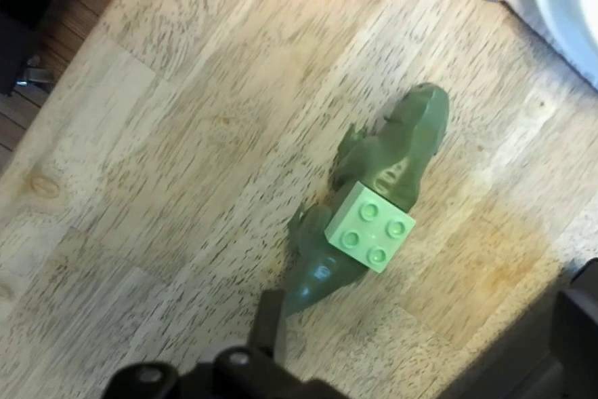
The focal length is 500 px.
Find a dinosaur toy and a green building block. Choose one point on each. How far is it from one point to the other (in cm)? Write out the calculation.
Dinosaur toy: pixel (395, 153), depth ≈ 25.0 cm
Green building block: pixel (370, 227), depth ≈ 23.9 cm
Offset across the image ≈ 4.0 cm
Depth offset = 25.0 − 23.9 = 1.1 cm
Straight-line distance = √(offset across the image² + depth offset²) = √(4.0² + 1.1²) = 4.1 cm
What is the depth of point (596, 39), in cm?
25.4
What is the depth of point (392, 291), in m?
0.333
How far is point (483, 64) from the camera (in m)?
0.294
